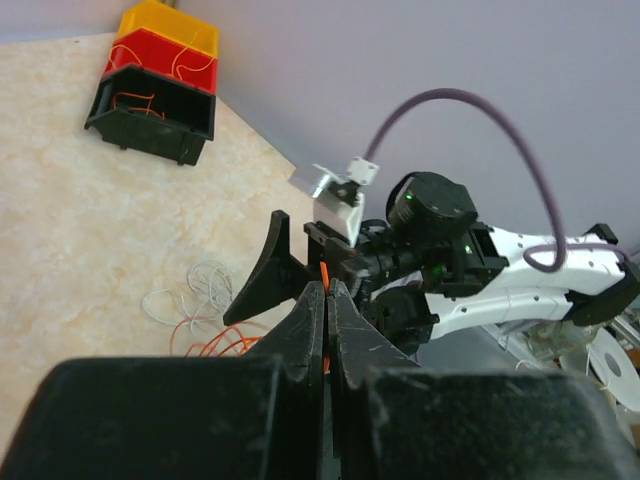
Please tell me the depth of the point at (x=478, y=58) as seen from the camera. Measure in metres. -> It's 0.63 m away.
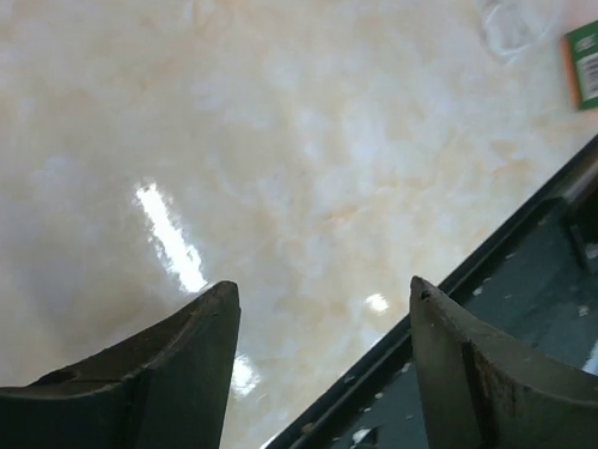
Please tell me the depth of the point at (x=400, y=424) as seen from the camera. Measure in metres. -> It's 0.22 m away.
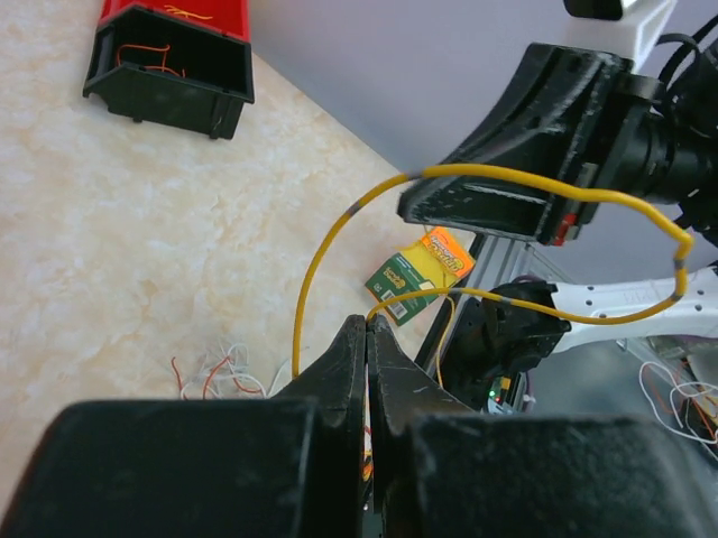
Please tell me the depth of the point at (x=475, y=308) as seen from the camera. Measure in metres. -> It's 0.62 m away.
